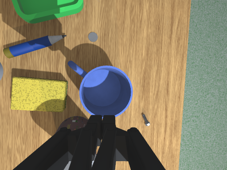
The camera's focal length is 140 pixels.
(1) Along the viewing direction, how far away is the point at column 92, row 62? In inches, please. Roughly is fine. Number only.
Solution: 11
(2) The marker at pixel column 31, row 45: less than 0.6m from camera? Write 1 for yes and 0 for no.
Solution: 1
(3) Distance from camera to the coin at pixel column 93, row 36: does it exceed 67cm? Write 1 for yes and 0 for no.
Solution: 0
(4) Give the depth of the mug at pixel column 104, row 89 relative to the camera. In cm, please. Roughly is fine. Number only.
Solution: 29
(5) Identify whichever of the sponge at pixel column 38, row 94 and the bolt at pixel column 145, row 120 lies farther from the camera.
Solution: bolt
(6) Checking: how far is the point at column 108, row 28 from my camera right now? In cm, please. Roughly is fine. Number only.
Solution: 29
